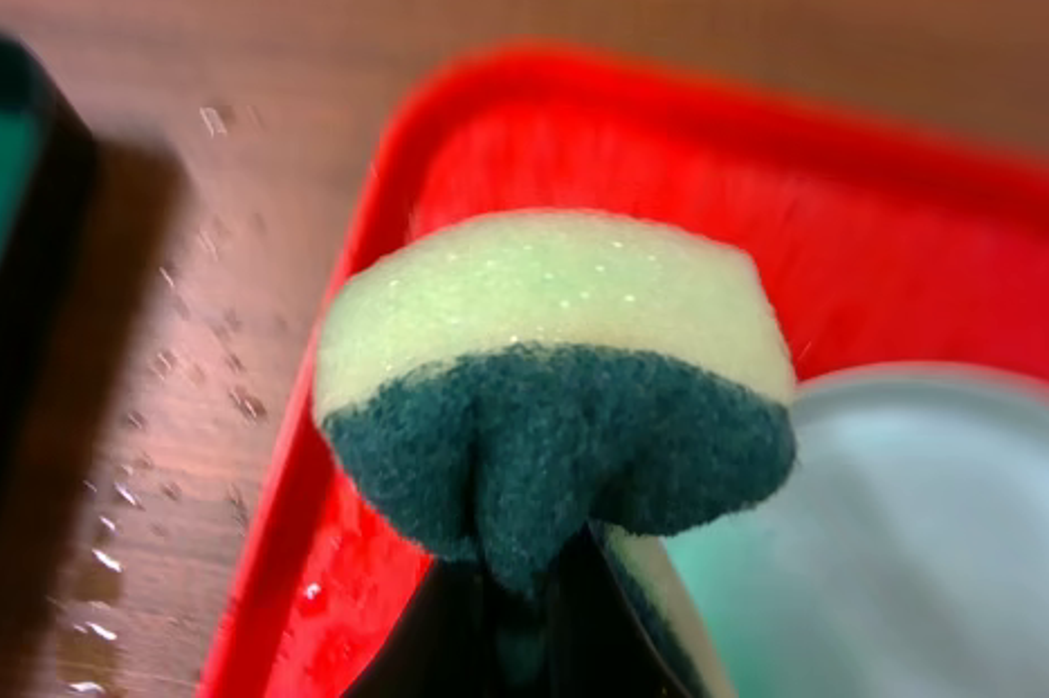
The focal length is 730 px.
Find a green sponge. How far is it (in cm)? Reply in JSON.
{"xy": [555, 371], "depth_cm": 7.2}
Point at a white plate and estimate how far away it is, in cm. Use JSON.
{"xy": [989, 555], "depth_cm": 20.6}
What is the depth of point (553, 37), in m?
0.258
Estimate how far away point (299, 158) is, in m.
0.244
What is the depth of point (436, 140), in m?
0.237
